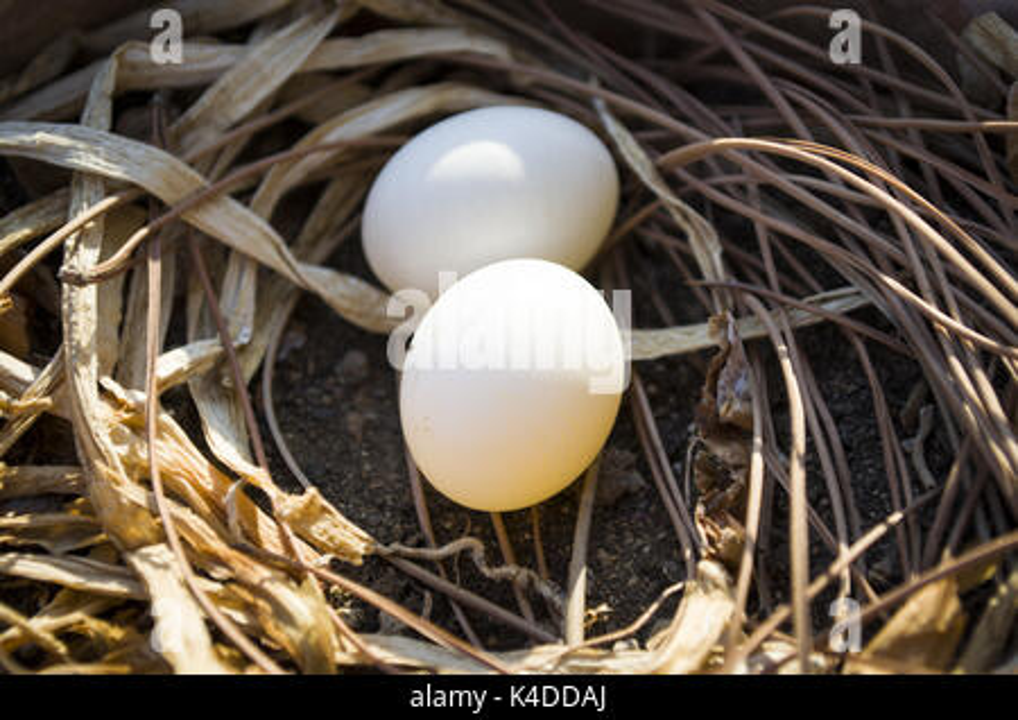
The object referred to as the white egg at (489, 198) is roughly 0.040 metres long.
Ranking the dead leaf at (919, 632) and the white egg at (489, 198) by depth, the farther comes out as the white egg.
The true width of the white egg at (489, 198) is 0.024 metres.
